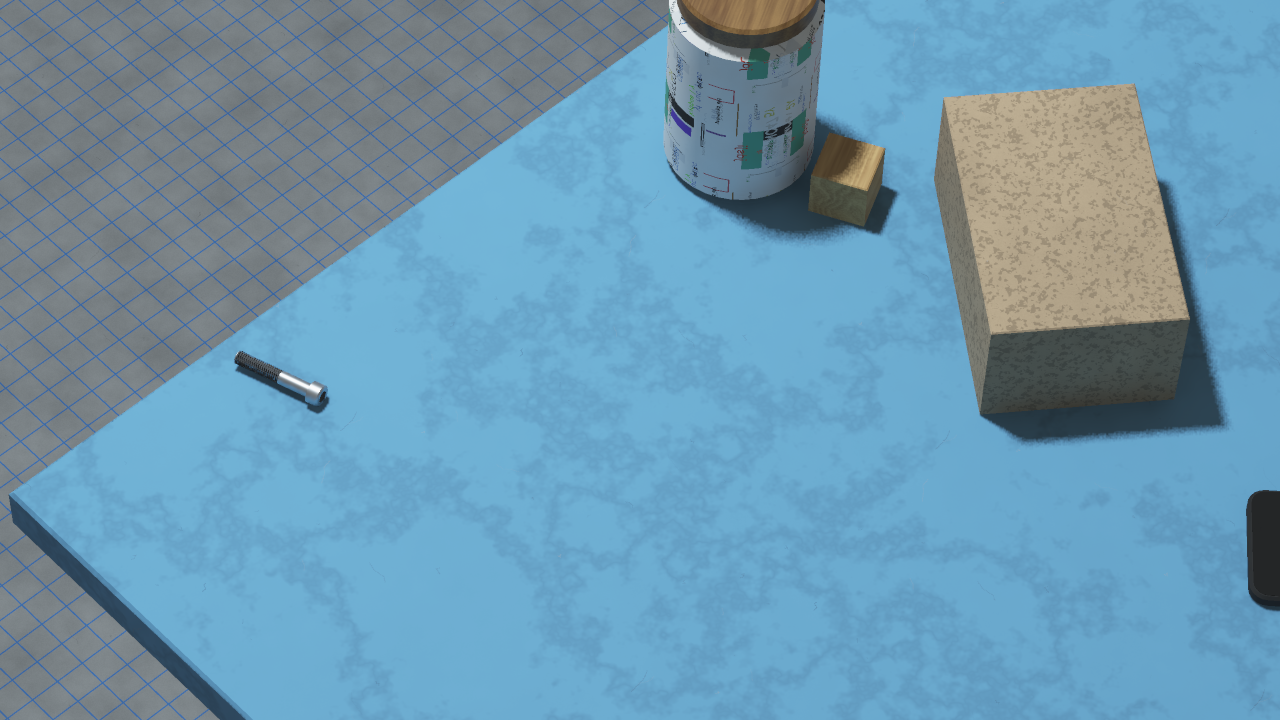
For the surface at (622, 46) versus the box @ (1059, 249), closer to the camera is the box @ (1059, 249).
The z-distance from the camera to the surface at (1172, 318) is 235 cm.
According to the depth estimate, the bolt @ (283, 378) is 239 cm from the camera.
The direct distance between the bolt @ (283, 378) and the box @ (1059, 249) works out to 42 cm.
